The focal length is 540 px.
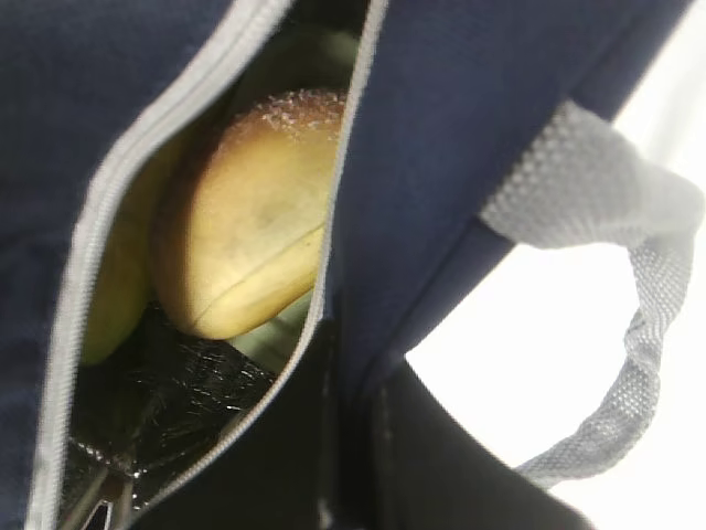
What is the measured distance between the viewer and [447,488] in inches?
2.47

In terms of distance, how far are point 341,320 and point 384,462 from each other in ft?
0.14

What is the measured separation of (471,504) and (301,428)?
0.03m

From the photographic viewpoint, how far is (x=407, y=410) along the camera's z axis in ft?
0.27

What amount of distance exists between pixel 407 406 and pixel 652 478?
26.8 cm

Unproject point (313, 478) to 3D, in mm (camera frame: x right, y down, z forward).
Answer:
(-5, 28, 65)

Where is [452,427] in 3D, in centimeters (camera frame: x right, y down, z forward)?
(1.4, 2.6, 7.8)

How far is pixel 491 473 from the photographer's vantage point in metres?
0.07

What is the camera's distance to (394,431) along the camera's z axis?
77mm

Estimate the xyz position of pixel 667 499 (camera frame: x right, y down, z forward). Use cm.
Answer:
(16.4, 13.3, 28.5)

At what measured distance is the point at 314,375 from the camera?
9.2 cm

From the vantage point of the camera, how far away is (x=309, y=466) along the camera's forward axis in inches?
2.67

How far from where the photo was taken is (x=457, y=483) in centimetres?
6.4

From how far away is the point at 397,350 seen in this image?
4.12 inches

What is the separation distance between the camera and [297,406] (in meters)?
0.08
